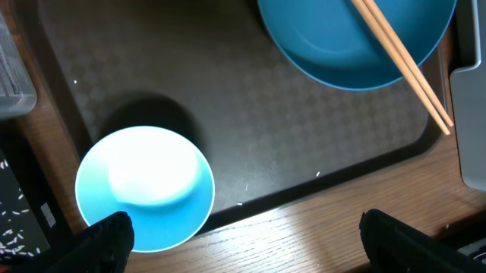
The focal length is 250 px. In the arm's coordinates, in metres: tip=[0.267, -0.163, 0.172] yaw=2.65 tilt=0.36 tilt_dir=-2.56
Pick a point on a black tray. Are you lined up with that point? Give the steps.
Black tray: pixel (178, 59)
Spot straight below the gripper: (214, 145)
Gap right in the picture ≈ -0.036 m
Gap up in the picture ≈ 0.089 m
Picture right, in the arm's axes = (cos(yaw), sin(yaw)) = (cos(2.65), sin(2.65)) = (-0.882, 0.472)
Picture up, in the arm's axes = (-sin(yaw), cos(yaw)) = (-0.472, -0.882)
Move = gap right × picture right + gap up × picture up = -0.036 × (-0.882, 0.472) + 0.089 × (-0.472, -0.882) = (-0.010, -0.095) m
New position = tip + move = (0.267, -0.163) + (-0.010, -0.095) = (0.257, -0.258) m
Length of the move = √((-0.010)² + (-0.095)²) = 0.096 m
Lined up (within 0.02 m)? 0.096 ≥ 0.02, so no
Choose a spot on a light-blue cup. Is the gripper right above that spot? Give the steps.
Light-blue cup: pixel (144, 177)
Spot straight below the gripper: (214, 145)
Gap right in the picture ≈ -0.075 m
Gap up in the picture ≈ -0.032 m
Picture right, in the arm's axes = (cos(yaw), sin(yaw)) = (cos(2.65), sin(2.65)) = (-0.882, 0.472)
Picture up, in the arm's axes = (-sin(yaw), cos(yaw)) = (-0.472, -0.882)
Move = gap right × picture right + gap up × picture up = -0.075 × (-0.882, 0.472) + (-0.032) × (-0.472, -0.882) = (0.081, -0.007) m
New position = tip + move = (0.267, -0.163) + (0.081, -0.007) = (0.348, -0.170) m
Length of the move = √(0.081² + (-0.007)²) = 0.081 m
Lined up (within 0.02 m)? 0.081 ≥ 0.02, so no
